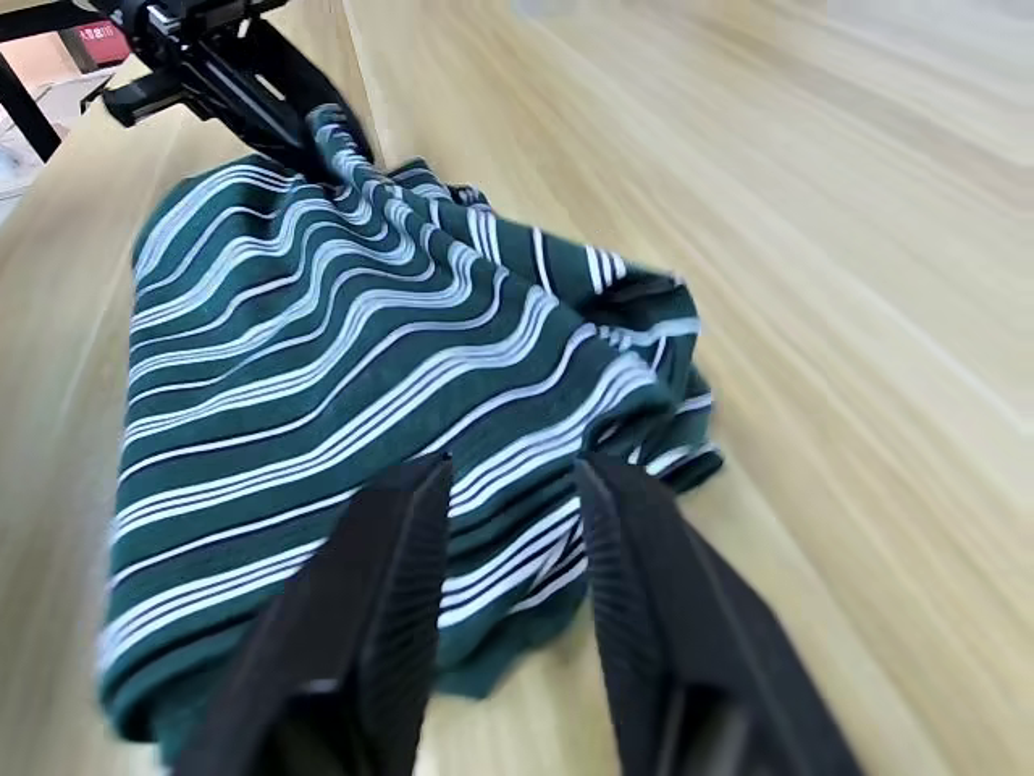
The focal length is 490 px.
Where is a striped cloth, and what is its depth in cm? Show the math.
Location: (328, 332)
Endpoints: (125, 424), (706, 476)
Size in pixels = √((706 − 125)² + (476 − 424)²) = 583 px
Actual size ≈ 19.1 cm
Distance = focal length × actual size ÷ size in pixels = 490 × 19.1 ÷ 583 = 16.1 cm
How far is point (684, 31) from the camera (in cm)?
39.9
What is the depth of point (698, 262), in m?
0.211
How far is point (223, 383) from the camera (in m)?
0.175
